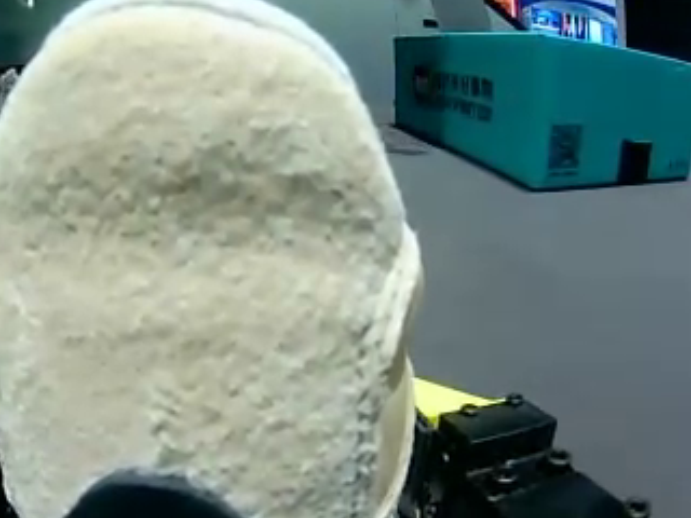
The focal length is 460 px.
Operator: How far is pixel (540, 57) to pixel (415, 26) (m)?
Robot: Best guess: 2.427 m.
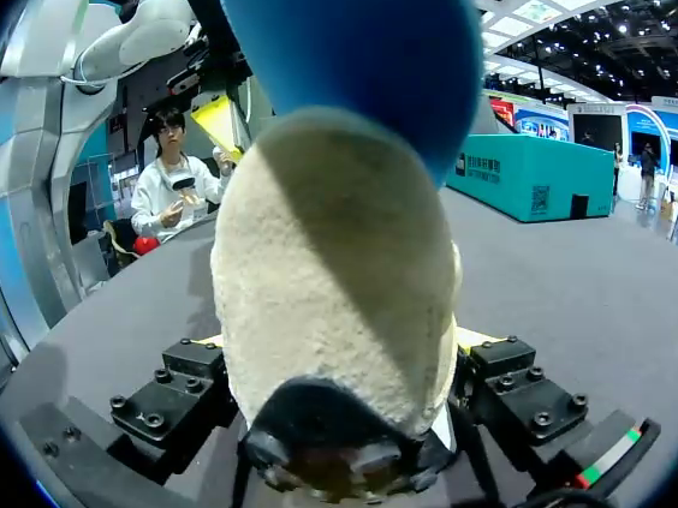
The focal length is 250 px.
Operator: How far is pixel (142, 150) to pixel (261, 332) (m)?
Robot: Best guess: 3.585 m.
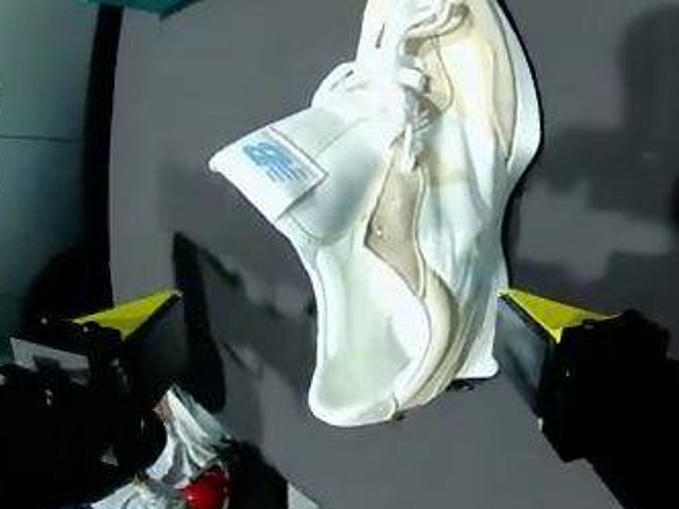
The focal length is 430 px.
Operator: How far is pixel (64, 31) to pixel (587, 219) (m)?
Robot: Best guess: 2.611 m.
